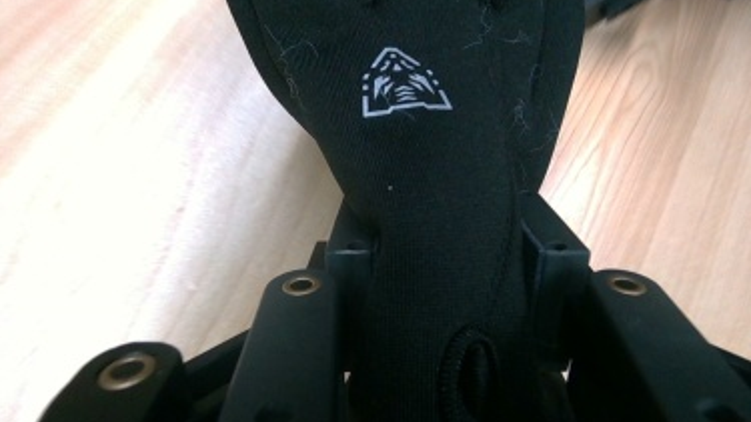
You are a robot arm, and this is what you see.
Prompt: Looking at the small white emblem, how wide is it? No need to be exact. Spell it out.
Response: fifteen millimetres

Prompt: How far away does the small white emblem sit from the point where this was shot? No need to be exact. Spell it out.
Response: ninety millimetres

